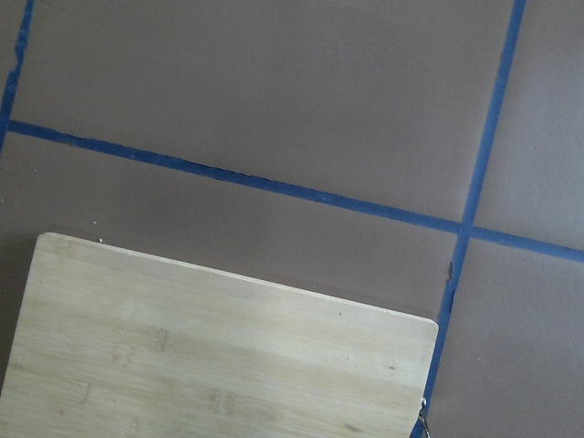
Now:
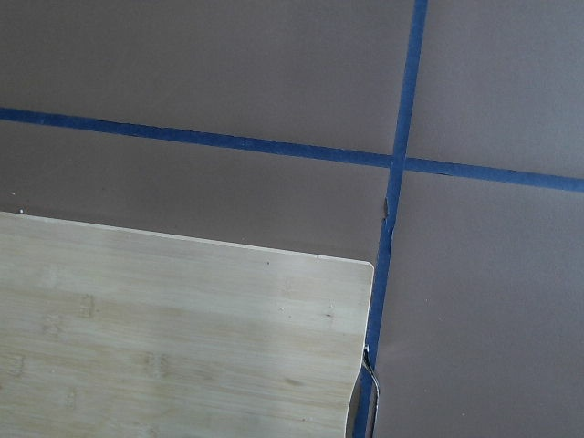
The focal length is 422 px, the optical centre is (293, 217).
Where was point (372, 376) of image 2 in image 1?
[424, 426]
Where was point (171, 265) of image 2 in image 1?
[246, 307]
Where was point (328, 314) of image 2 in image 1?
[391, 366]
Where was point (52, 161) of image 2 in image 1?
[138, 194]
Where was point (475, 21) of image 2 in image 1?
[545, 110]
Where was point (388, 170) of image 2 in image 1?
[455, 236]
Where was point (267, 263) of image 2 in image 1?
[339, 313]
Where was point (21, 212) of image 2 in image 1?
[101, 241]
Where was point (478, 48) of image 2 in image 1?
[546, 134]
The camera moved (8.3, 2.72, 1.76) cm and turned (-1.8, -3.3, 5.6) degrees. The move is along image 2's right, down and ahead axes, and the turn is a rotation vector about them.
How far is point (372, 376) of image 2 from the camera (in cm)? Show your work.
Match in image 1: (424, 426)
Lens distortion: small
With the camera's turn undone = (424, 426) rotated by (1.8, 3.3, -5.6) degrees = (468, 399)
Shift in x = 468 - 372 = 96 px
Pixels from centre = 468 - 293 = 175 px
Depth = (focal length * move right - pixels from centre * move ahead) / shift = (422 * 8.3 - 175 * 1.76) / 96 = (3502.6 - 308) / 96 = 3194.6 / 96 = 33.3 cm
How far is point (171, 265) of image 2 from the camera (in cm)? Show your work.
Match in image 1: (246, 307)
Lens distortion: small
With the camera's turn undone = (246, 307) rotated by (1.8, 3.3, -5.6) degrees = (279, 296)
Shift in x = 279 - 171 = 108 px
Pixels from centre = 279 - 293 = -14 px
Depth = (focal length * move right - pixels from centre * move ahead) / shift = (422 * 8.3 - (-14) * 1.76) / 108 = (3502.6 - (-24.64)) / 108 = 3527.24 / 108 = 32.7 cm
